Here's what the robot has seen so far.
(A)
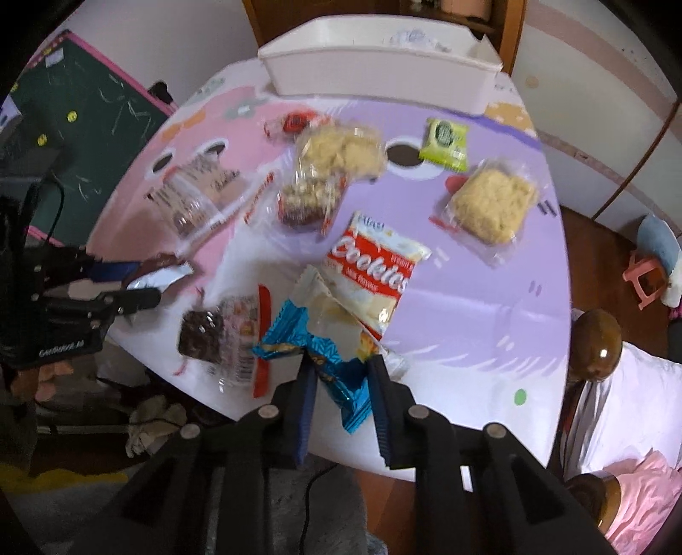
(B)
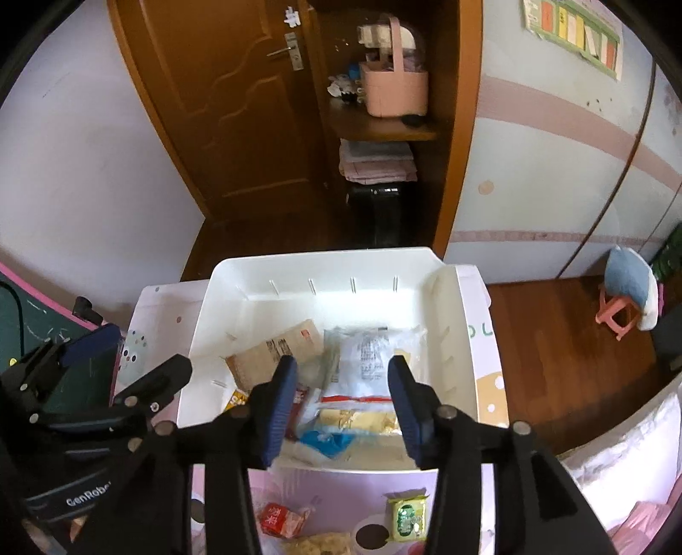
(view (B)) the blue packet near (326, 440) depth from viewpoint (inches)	10
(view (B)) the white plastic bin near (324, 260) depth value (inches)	13
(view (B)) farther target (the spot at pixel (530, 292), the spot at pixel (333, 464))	spot at pixel (530, 292)
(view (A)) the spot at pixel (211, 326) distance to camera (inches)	7
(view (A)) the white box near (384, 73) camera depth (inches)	9
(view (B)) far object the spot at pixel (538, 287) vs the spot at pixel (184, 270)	spot at pixel (184, 270)
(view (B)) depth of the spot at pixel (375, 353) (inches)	10
